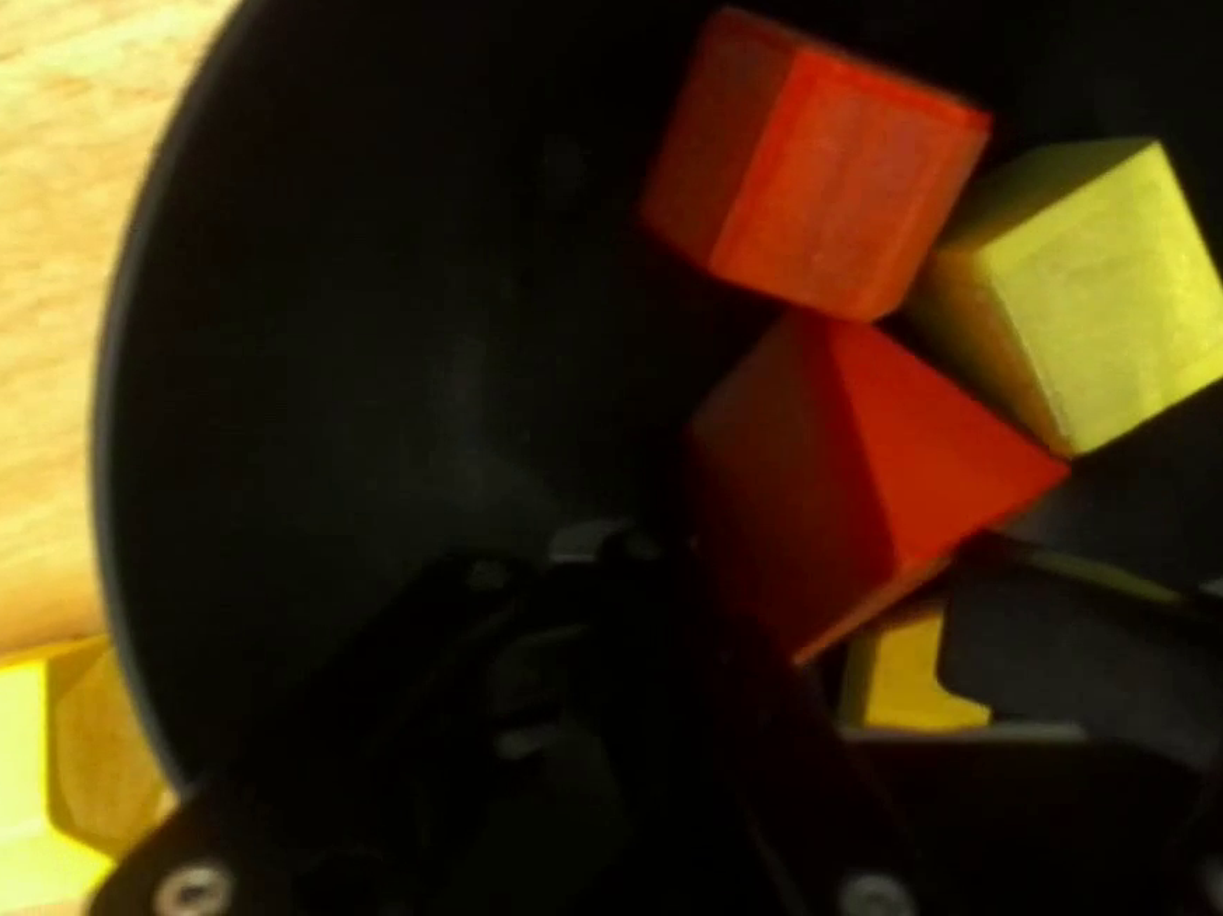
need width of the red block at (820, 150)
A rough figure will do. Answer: Roughly 37 mm.
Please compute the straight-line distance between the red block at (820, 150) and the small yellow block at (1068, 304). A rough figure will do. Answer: Roughly 40 mm.
